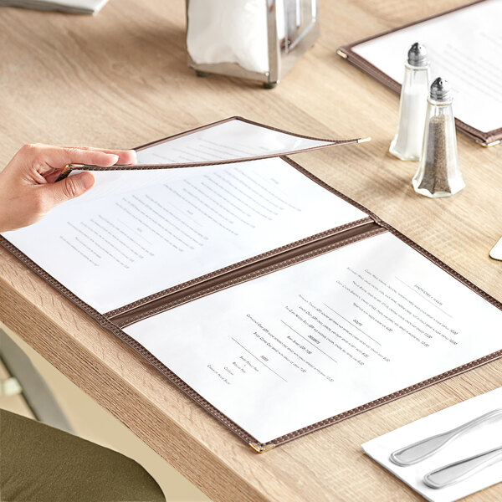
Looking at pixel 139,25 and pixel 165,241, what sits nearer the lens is pixel 165,241.
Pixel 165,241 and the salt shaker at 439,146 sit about 0.23 m from each other.
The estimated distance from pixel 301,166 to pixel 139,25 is 0.31 m.
